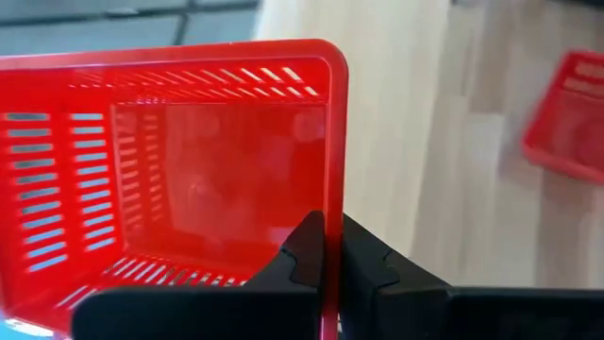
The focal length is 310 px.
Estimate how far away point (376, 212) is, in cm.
39.7
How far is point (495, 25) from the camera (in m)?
0.40
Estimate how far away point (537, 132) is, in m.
0.35
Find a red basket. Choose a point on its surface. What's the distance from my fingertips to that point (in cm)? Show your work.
Where the fingertips would meet: at (332, 226), depth ≈ 11.0 cm
Red basket: at (562, 142), depth ≈ 34.0 cm
Forward = object depth - fingertip depth = 34.0 - 11.0 = 23.0 cm
Right of the fingertips ≈ 28.1 cm
Down from the fingertips ≈ -5.4 cm
Straight-line distance = √(forward² + right² + down²) = √(23.0² + 28.1² + (-5.4)²) = 36.7 cm
